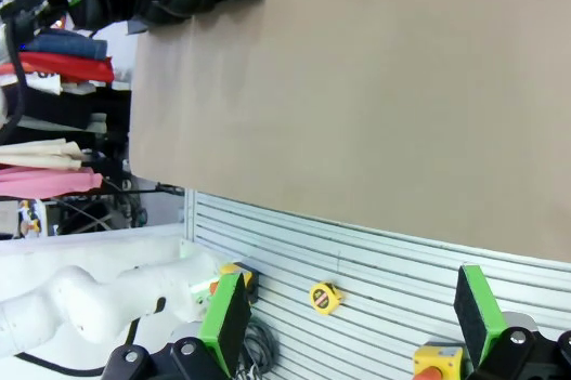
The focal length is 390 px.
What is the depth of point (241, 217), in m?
0.88
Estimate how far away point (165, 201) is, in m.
2.67
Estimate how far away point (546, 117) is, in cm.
38.0
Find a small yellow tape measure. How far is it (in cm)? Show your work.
Pixel: (325, 298)
Edges: (313, 286), (335, 307)
Size in pixels = √((335 − 313)² + (307 − 286)²) = 30 px
Actual size ≈ 5.8 cm
Depth = focal length × actual size / size in pixels = 390 × 5.8 / 30 = 75.4 cm
